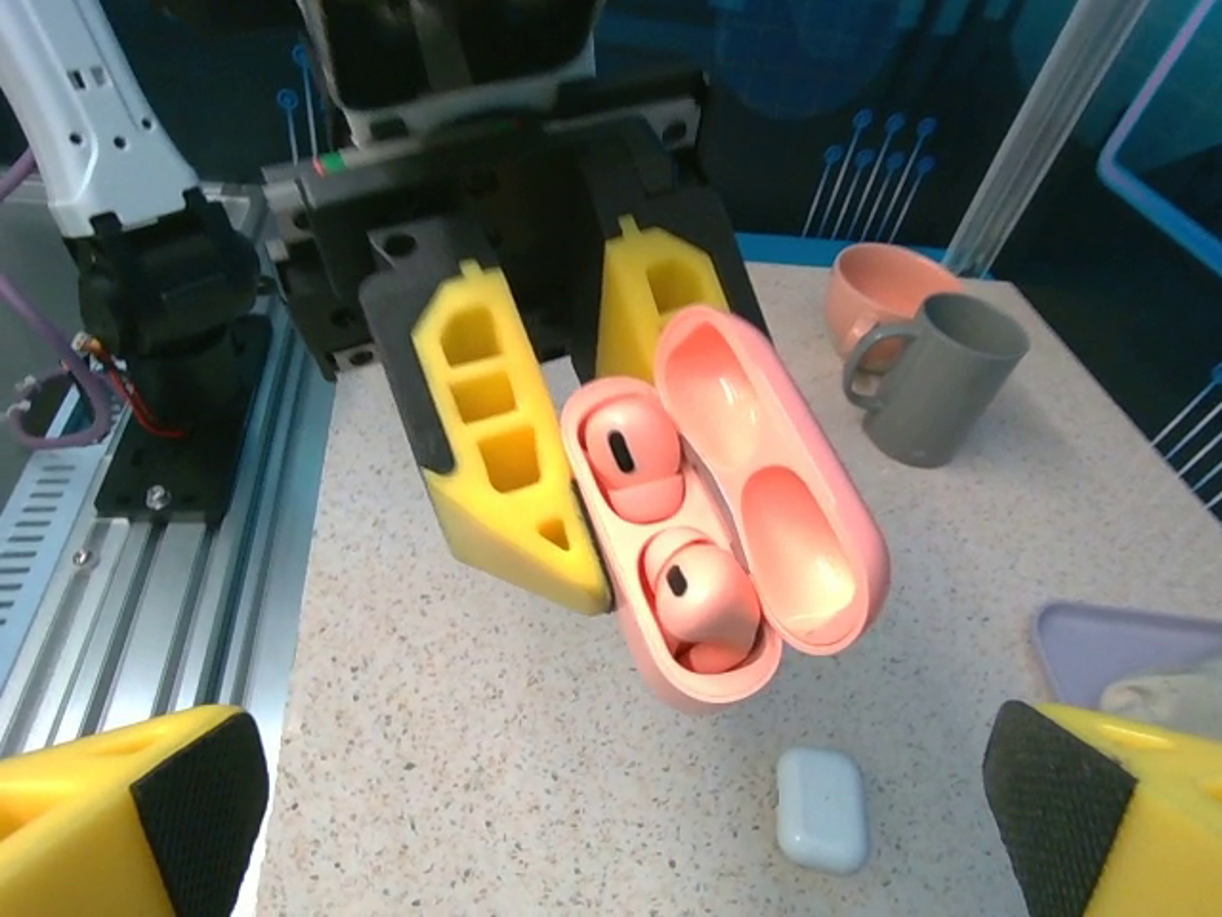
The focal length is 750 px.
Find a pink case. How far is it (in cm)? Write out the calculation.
Position in the image: (774, 495)
Opposite edges: (604, 559), (829, 447)
Apparent size = √((829 − 604)² + (559 − 447)²) = 251 px
Physical size ≈ 4.0 cm
Depth = focal length × physical size ÷ apparent size = 750 × 4.0 ÷ 251 = 12.0 cm
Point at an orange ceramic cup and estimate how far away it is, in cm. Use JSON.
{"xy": [888, 285], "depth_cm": 68.5}
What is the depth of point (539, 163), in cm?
14.8
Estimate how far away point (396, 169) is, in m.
0.14
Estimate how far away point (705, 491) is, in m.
0.13
